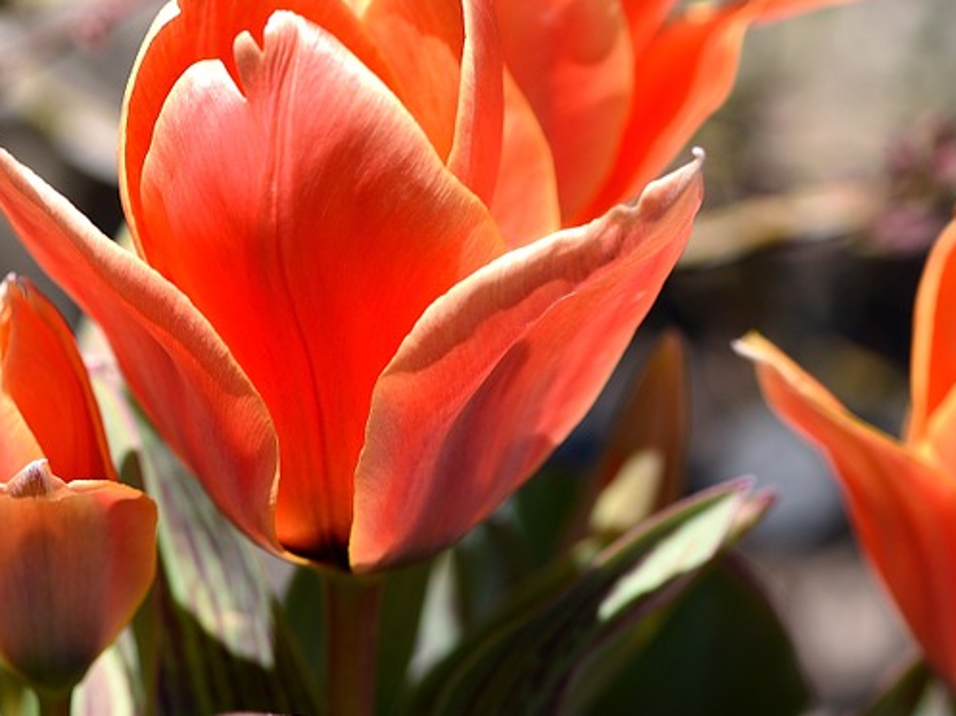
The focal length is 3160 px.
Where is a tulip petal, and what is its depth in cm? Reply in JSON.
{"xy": [304, 246], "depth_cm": 33.8}
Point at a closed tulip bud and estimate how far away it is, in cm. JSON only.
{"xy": [37, 500], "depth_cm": 34.5}
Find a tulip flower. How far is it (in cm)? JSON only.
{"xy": [344, 237], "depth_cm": 33.7}
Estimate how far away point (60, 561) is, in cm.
35.3
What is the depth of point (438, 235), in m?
0.338
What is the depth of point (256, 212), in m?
0.336
